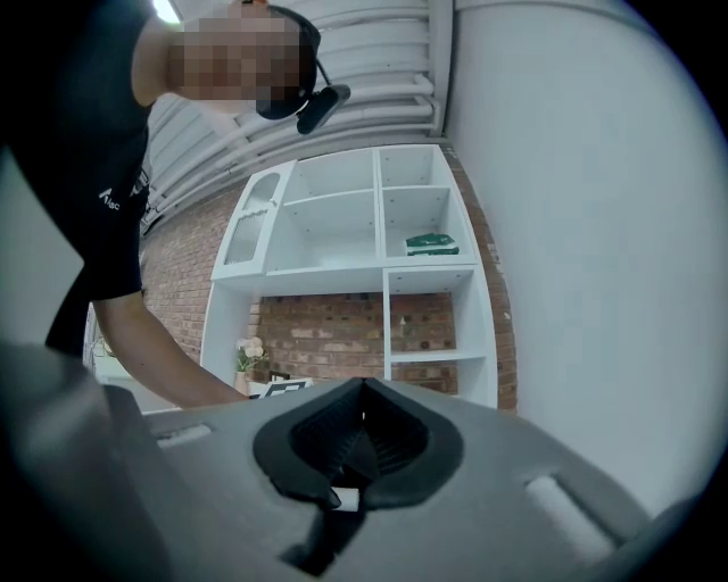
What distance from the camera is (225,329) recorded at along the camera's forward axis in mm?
648

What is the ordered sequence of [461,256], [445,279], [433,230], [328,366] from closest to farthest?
[461,256]
[445,279]
[328,366]
[433,230]

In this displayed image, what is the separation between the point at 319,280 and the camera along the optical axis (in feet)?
1.999

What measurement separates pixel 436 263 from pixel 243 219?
856mm

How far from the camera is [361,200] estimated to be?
0.675 m

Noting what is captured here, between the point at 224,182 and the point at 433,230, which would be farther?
the point at 224,182

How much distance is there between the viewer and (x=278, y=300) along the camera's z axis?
2.921ft

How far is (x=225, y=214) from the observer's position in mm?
1319

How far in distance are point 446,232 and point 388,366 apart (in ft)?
1.913

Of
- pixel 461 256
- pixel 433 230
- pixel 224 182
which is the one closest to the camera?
pixel 461 256

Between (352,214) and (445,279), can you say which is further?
(352,214)

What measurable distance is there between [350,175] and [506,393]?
1383mm

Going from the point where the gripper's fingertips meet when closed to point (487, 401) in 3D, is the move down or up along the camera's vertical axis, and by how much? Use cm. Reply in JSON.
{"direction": "down", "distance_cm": 24.8}

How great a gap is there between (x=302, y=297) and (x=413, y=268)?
0.619m

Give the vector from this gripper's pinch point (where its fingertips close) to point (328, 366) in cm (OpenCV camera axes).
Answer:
(-16.1, 31.1, 63.4)

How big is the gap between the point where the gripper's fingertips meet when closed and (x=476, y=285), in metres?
0.489

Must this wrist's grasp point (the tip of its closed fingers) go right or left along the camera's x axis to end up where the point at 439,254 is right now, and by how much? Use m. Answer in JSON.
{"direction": "right", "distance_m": 0.242}

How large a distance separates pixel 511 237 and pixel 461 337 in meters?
0.585

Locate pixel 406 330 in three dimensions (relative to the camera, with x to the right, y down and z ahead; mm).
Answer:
(189, 193, 750)

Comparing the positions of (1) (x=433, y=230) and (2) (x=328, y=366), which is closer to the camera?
(2) (x=328, y=366)

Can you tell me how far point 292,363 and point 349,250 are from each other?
0.624 meters

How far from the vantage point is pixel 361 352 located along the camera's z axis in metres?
0.744

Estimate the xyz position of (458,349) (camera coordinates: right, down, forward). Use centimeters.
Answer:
(35.4, 23.3, 57.9)

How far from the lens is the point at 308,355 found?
77.0cm

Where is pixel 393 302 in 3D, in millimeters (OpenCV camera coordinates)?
(133, 72, 799)

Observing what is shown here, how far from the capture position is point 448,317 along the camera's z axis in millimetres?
738

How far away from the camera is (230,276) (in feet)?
1.903
